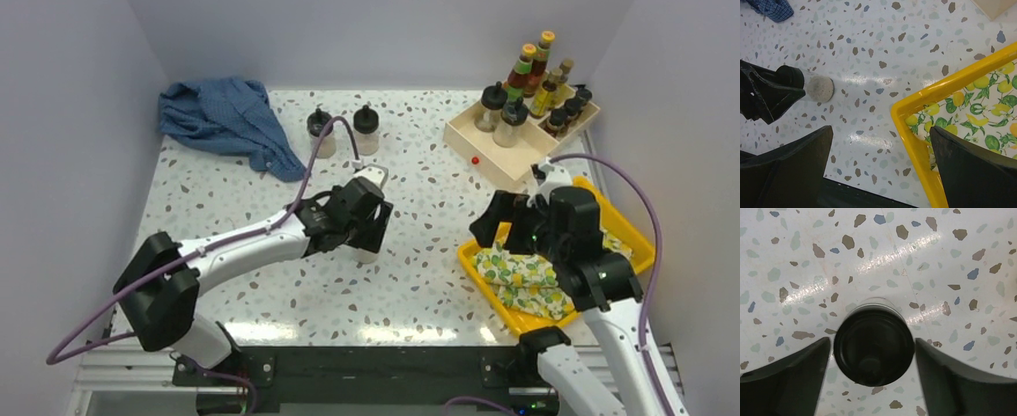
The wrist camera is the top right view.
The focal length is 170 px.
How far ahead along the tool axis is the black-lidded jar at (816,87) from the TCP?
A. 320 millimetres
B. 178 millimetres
B. 178 millimetres
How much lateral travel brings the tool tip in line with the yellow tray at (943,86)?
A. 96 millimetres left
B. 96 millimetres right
B. 96 millimetres right
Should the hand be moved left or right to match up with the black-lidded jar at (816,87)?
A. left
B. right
A. left
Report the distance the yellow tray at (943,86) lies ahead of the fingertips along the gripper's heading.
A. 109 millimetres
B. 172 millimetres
A. 109 millimetres
